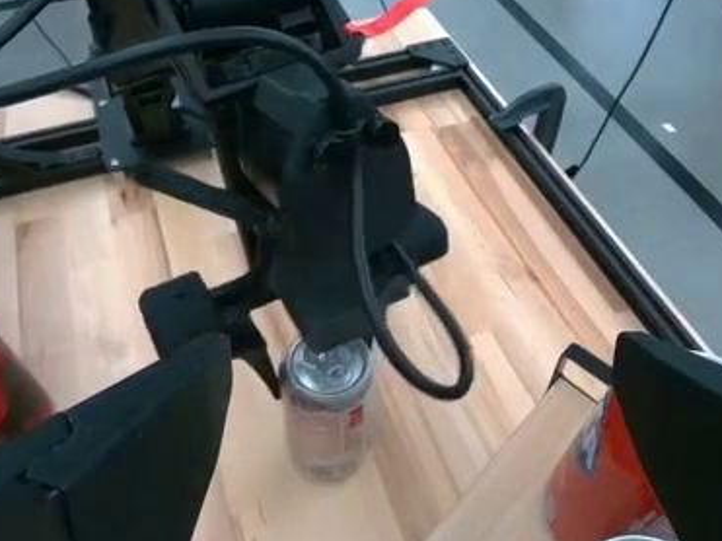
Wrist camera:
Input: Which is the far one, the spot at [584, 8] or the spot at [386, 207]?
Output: spot at [584, 8]
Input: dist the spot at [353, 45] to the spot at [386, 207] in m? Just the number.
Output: 0.081
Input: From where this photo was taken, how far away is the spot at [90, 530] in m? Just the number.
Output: 0.065
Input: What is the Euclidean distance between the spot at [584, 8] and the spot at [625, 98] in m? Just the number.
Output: 0.607
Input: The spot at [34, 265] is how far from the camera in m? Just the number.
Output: 0.609
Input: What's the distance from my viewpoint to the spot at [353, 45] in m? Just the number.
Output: 0.295
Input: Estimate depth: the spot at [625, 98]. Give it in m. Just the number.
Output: 2.190
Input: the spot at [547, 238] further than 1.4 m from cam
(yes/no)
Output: No.
